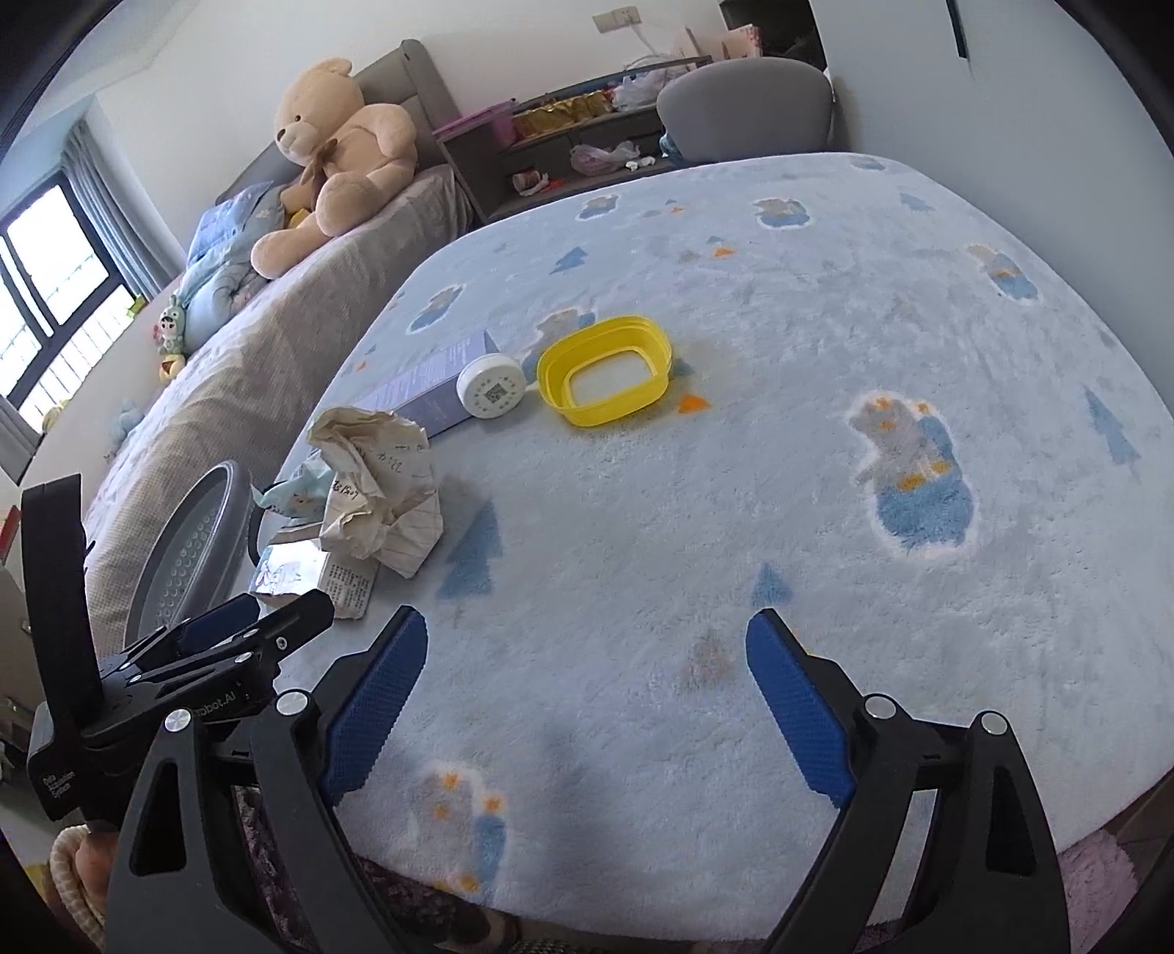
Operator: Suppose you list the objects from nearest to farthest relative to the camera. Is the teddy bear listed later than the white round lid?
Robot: yes
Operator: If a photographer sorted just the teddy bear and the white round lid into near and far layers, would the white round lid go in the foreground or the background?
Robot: the foreground
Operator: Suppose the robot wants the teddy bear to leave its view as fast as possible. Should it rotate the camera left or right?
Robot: right
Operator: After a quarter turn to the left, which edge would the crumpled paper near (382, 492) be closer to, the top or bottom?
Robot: bottom
